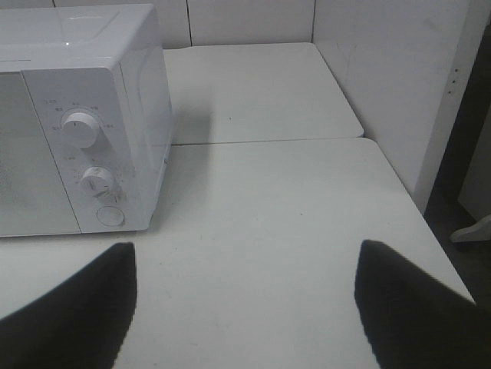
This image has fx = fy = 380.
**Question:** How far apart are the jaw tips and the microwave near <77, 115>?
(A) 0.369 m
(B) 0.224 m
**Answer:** A

